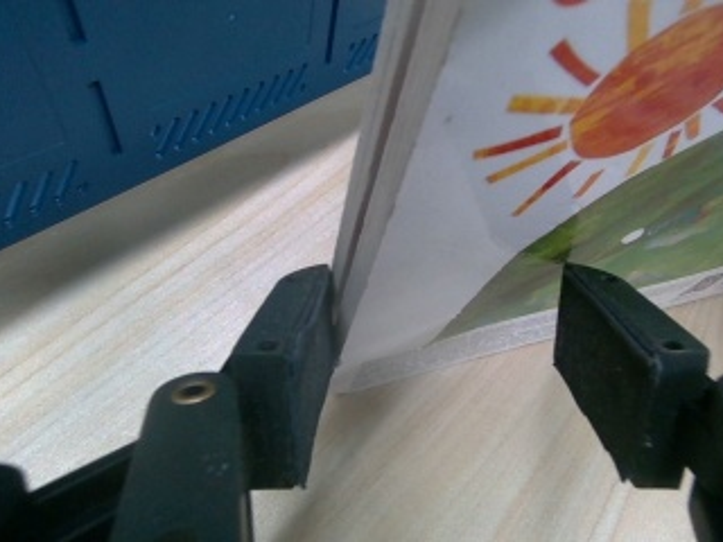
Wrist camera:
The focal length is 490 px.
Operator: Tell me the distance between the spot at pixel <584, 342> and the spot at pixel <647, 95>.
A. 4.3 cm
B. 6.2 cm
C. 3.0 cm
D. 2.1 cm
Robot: A.
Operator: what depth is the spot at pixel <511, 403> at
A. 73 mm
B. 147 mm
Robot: B.
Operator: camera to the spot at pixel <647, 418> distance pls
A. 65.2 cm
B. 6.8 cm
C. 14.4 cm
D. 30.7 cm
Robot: B.
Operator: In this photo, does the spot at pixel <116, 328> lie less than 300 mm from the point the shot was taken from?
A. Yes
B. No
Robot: A.
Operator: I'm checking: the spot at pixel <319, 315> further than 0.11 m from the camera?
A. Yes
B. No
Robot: B.
